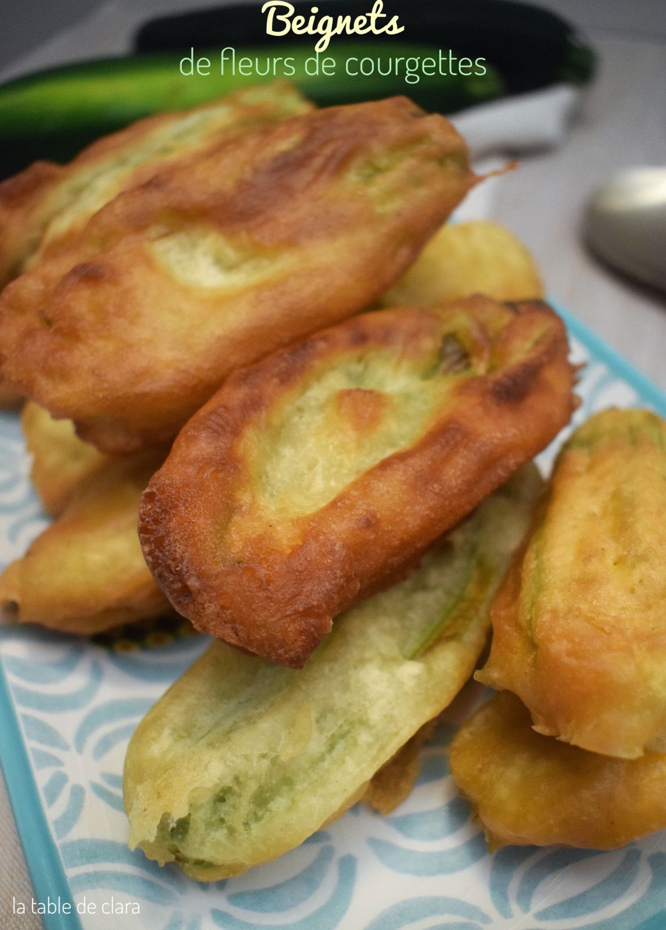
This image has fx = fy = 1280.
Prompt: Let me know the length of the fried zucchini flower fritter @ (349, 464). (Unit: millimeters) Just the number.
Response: 90

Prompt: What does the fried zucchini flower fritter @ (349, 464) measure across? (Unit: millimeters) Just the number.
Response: 47

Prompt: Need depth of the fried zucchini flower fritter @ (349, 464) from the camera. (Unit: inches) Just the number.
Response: 9.6

